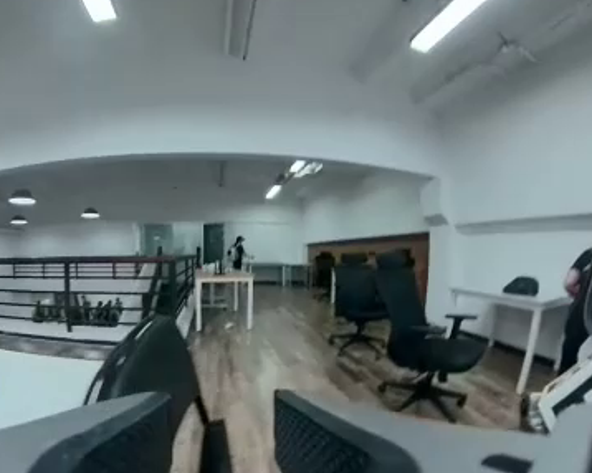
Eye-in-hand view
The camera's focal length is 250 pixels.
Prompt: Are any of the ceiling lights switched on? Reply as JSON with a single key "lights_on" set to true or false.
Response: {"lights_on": true}

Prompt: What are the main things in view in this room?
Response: In view are black office chairs, white tables, a dark railing, some plants, ceiling lights and two people, one only partly visible.

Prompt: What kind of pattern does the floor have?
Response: The floor has a wood-plank pattern in mixed brown and greyish tones.

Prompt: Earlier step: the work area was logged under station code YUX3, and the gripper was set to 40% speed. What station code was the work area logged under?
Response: The work area was logged under station code YUX3.

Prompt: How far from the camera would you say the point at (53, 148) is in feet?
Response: 6.7

